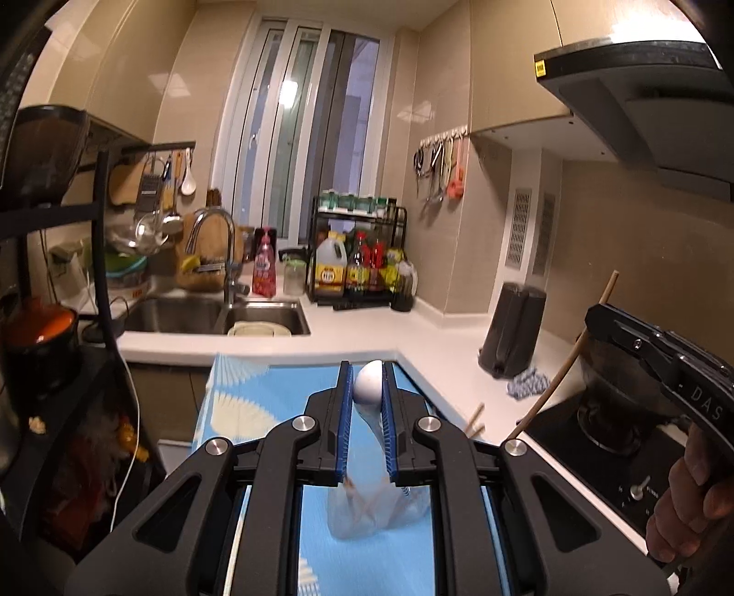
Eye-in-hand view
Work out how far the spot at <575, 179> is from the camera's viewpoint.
75 centimeters, roughly.
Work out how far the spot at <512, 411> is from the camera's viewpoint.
54 centimeters, roughly.
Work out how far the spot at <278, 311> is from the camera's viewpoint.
106 centimeters, roughly.
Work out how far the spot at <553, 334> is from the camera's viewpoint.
89 centimeters, roughly.
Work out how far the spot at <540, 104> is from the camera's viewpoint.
49 centimeters, roughly.
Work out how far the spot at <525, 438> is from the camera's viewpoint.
44 centimeters, roughly.
